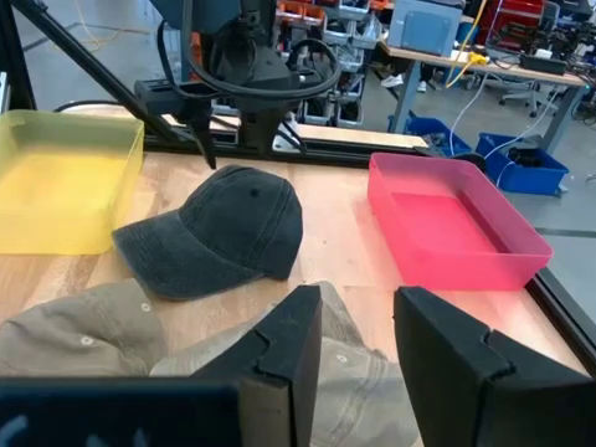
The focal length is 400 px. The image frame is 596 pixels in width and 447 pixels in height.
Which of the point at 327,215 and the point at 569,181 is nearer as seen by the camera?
the point at 327,215

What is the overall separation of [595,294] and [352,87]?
1657 millimetres

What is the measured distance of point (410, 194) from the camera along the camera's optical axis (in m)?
0.69

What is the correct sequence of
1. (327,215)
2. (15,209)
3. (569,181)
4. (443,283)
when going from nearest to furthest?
(15,209) → (443,283) → (327,215) → (569,181)

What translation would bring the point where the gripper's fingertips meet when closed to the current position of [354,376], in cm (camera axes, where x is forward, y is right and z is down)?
(20.8, 2.9, 10.3)

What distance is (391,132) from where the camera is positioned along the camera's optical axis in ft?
8.98

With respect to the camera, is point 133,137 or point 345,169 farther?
point 345,169

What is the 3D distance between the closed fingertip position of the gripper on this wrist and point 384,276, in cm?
41.4

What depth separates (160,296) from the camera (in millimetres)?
426

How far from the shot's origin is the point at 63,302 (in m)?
0.34

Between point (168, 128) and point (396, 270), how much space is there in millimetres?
444

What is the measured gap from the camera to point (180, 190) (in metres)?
0.61

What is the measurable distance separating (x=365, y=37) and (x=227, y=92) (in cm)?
198.5

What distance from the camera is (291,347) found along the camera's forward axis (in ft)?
0.22

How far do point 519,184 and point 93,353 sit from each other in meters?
2.81

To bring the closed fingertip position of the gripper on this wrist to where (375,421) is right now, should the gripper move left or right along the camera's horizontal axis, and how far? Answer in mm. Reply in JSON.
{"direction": "right", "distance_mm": 46}

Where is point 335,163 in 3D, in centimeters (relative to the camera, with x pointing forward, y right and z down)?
(73.8, 7.1, -11.1)

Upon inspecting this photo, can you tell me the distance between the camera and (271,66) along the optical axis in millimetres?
357

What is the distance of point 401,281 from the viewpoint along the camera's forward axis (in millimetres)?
504

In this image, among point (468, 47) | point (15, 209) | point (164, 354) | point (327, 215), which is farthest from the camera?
point (468, 47)

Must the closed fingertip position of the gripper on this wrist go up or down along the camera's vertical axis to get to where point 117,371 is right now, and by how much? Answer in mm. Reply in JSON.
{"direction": "down", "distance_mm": 100}

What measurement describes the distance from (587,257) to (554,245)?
182 mm

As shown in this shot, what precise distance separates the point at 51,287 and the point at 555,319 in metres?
0.57

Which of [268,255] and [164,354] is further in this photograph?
[268,255]

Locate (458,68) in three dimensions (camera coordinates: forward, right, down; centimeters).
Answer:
(215.7, 88.6, -85.1)

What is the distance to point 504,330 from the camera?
45.4 cm

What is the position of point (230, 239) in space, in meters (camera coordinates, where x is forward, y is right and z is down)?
(0.447, -0.074, 0.017)
